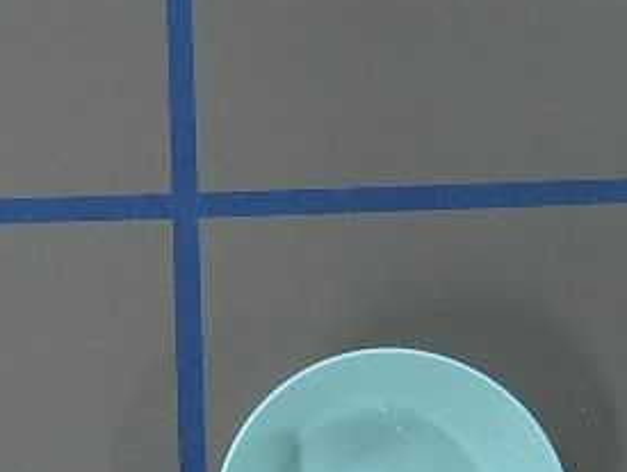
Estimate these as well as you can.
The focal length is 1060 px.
Pixel (400, 265) is at a depth of 41.2 cm.
The distance from the camera to pixel (69, 329) is 40.0 cm.
Looking through the camera, pixel (375, 420) is about 38.8 cm away.
The depth at pixel (5, 450) is 38.8 cm.
The range from the camera to pixel (288, 1) is 43.8 cm.
